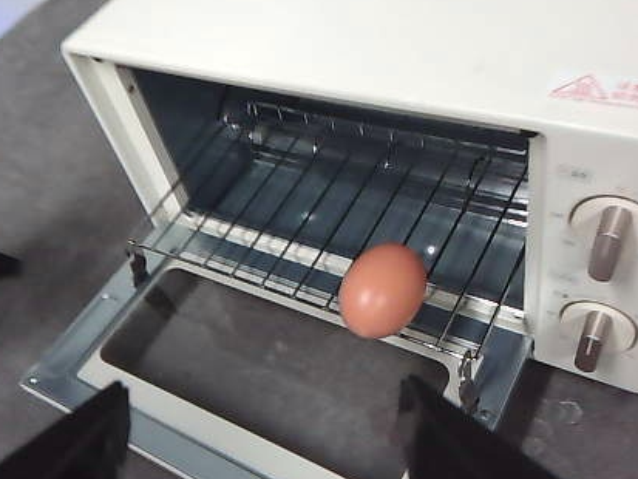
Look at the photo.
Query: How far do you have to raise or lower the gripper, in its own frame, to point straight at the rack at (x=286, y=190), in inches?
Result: The up/down offset of the rack at (x=286, y=190) from the tool axis, in the gripper's own frame, is 3.8 inches down.
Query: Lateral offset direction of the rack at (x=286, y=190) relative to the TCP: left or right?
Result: Easy: right.
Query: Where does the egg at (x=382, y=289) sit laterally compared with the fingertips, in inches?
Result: Roughly 2.5 inches to the right for the egg at (x=382, y=289).
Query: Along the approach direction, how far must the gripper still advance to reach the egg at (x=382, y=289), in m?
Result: 0.230 meters forward.
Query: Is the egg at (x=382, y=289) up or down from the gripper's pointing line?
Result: In the gripper's frame, the vertical direction toward the egg at (x=382, y=289) is down.
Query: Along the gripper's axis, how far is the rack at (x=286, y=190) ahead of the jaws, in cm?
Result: Roughly 42.5 centimeters ahead of the tips.
